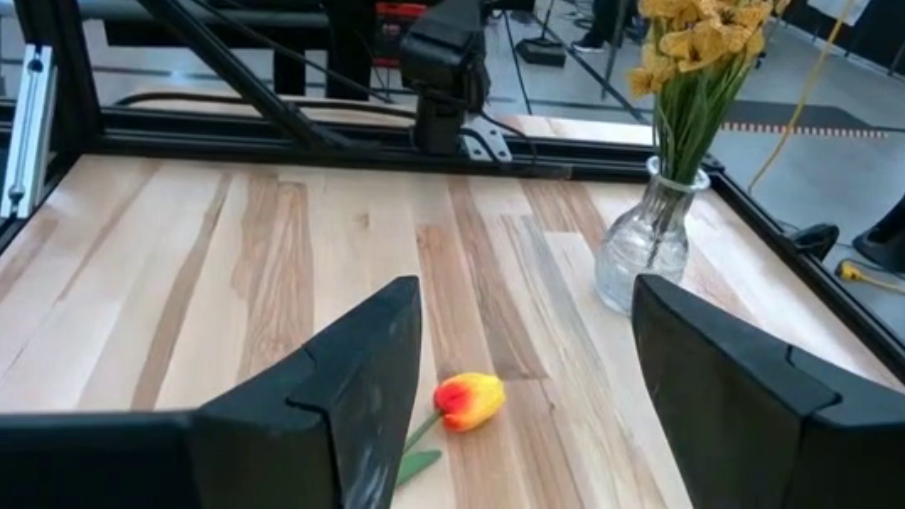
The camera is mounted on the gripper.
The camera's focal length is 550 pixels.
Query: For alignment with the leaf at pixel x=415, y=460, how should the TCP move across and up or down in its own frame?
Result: Left by 2.0 inches; down by 8.2 inches.
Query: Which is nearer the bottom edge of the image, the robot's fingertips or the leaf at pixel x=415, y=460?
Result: The leaf at pixel x=415, y=460.
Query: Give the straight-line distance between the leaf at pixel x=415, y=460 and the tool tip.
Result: ~10.6 inches.
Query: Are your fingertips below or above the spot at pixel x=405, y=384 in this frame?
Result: Above.
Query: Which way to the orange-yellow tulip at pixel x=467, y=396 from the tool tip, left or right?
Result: Left.
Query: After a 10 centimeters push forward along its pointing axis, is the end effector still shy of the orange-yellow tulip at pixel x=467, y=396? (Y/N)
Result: Y.
